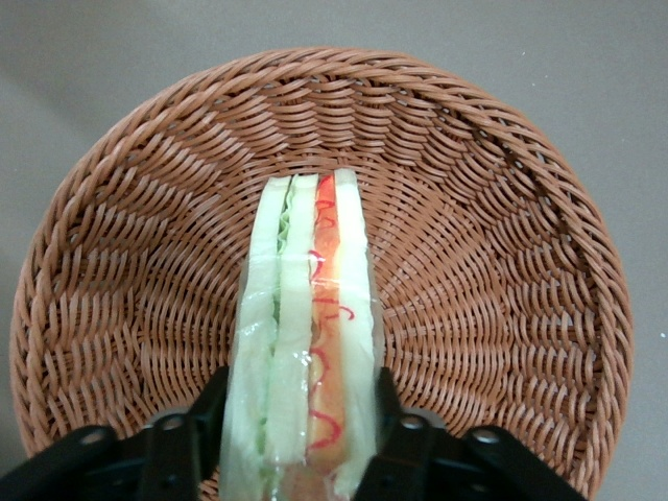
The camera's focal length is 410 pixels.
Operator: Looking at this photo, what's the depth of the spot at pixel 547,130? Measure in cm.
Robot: 24.2
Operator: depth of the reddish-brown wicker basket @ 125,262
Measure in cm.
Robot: 21.6
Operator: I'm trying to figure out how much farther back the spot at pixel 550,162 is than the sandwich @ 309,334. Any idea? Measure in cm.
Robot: 4.6
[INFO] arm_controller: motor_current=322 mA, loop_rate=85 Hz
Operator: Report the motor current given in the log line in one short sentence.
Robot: The motor current is 322 mA.
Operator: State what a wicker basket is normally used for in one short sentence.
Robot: It is normally used for holding or carrying things.
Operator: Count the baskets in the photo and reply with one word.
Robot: One
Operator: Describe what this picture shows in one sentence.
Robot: A black gripper holds a plastic-wrapped sandwich over a round woven basket on a grey surface.
